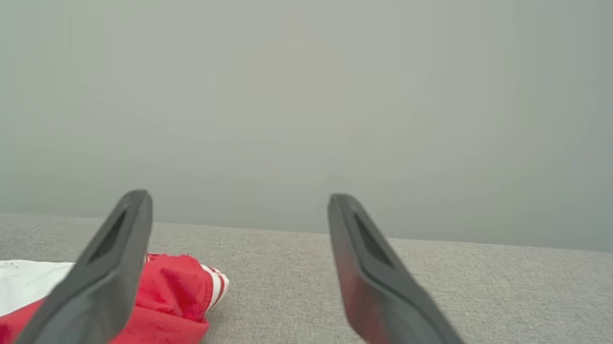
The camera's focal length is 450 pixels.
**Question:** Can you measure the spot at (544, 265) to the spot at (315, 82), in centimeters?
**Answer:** Roughly 33.0 cm

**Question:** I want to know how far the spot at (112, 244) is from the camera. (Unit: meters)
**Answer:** Roughly 0.087 m

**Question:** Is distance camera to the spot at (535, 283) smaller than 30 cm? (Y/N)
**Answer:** N

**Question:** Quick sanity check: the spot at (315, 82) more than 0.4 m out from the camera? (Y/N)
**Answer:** Y

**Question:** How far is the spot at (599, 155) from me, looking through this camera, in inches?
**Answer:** Roughly 24.7 in

